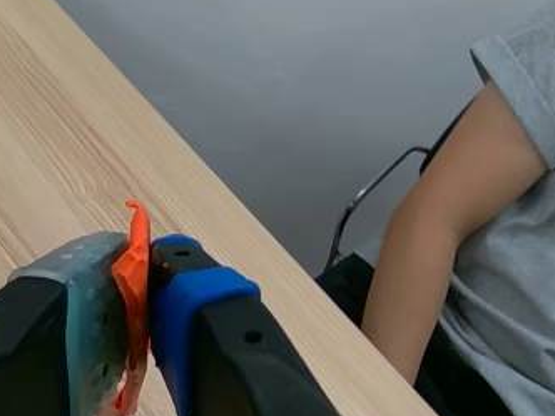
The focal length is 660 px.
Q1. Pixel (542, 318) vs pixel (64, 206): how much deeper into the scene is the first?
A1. Close to 0.186 m.

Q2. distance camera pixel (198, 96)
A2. Pixel (198, 96) sits about 0.995 m away.

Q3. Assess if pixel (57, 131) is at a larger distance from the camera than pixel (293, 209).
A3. no

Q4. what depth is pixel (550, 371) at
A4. It's 0.714 m away.

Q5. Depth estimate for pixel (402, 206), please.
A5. Estimated at 0.747 m.

